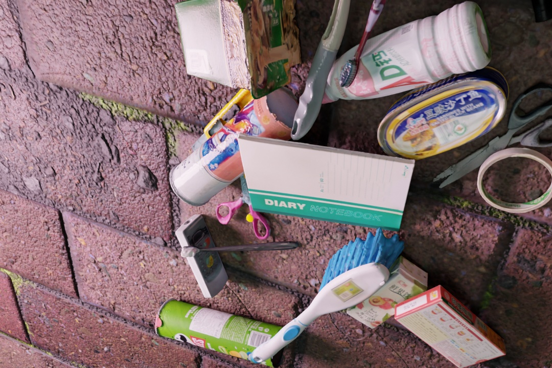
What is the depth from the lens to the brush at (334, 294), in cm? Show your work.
Opposite edges: (253, 362), (398, 235)
Real size across the line of sight ≈ 28.4 cm
Size in the image = √((398 − 253)² + (362 − 235)²) = 193 px
Focal length ≈ 470 px
Distance = focal length × real size / size in the image = 470 × 28.4 / 193 = 69.2 cm
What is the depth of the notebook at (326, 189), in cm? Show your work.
Opposite edges: (243, 171), (408, 193)
Real size across the line of sight ≈ 21.2 cm
Size in the image = √((408 − 243)² + (193 − 171)²) = 166 px
Distance = focal length × real size / size in the image = 470 × 21.2 / 166 = 60.0 cm
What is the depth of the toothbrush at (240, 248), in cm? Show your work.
Opposite edges: (181, 251), (298, 246)
Real size across the line of sight ≈ 18.0 cm
Size in the image = √((298 − 181)² + (251 − 246)²) = 117 px
Distance = focal length × real size / size in the image = 470 × 18.0 / 117 = 72.3 cm
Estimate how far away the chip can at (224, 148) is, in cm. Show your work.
Opposite edges: (174, 192), (296, 100)
Real size across the line of sight ≈ 20.6 cm
Size in the image = √((296 − 174)² + (192 − 100)²) = 153 px
Distance = focal length × real size / size in the image = 470 × 20.6 / 153 = 63.3 cm
